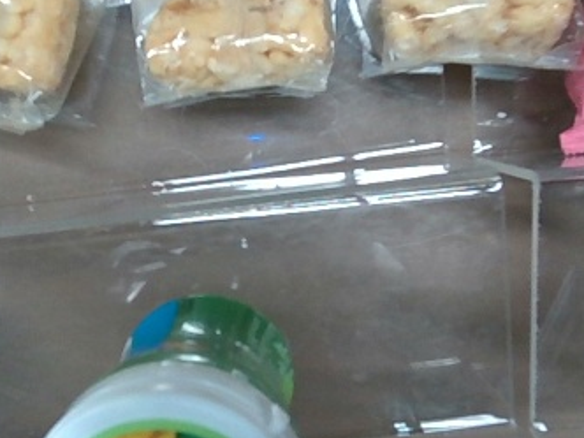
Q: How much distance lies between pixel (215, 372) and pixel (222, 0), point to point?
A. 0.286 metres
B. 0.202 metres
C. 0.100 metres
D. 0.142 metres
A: D
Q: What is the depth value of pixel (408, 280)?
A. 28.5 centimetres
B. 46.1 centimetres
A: A
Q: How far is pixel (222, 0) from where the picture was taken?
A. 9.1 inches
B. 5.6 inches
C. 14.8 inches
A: A
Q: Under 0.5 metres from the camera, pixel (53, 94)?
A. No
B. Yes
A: B
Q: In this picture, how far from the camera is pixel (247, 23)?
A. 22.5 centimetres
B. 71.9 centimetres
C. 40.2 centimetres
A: A
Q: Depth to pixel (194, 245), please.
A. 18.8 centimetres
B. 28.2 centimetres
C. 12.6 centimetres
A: B
